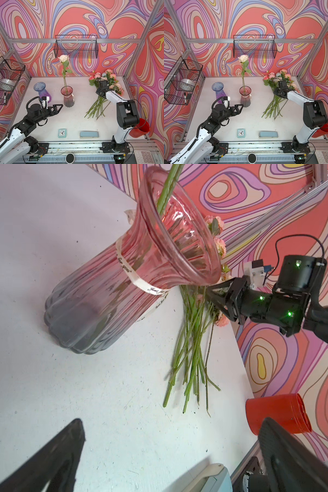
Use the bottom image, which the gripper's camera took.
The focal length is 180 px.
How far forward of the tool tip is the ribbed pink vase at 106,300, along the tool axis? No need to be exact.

0.12m

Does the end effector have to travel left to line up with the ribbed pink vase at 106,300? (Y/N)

Y

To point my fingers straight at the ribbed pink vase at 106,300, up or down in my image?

up

